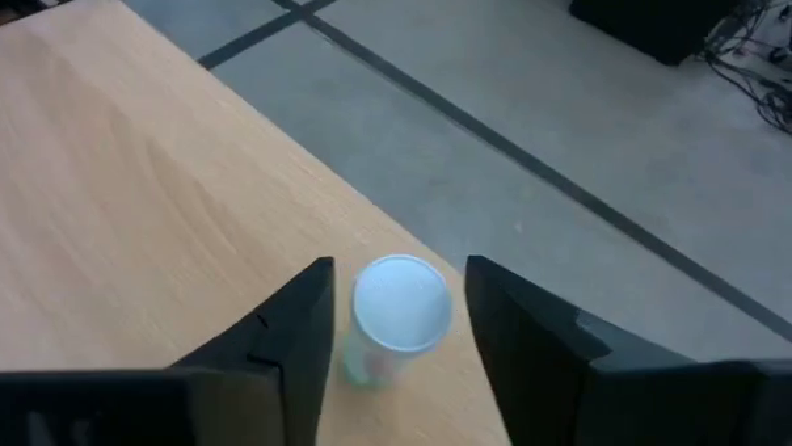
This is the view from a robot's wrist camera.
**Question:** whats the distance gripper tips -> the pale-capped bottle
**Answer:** 0.7 centimetres

